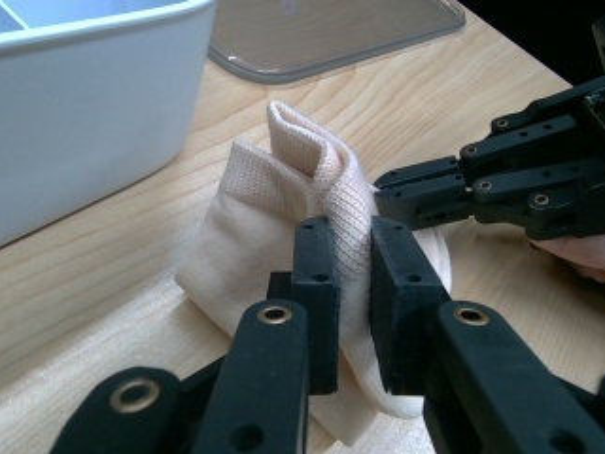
the surface at column 396, row 52 to the surface at column 564, row 366 depth separation	0.131 metres.
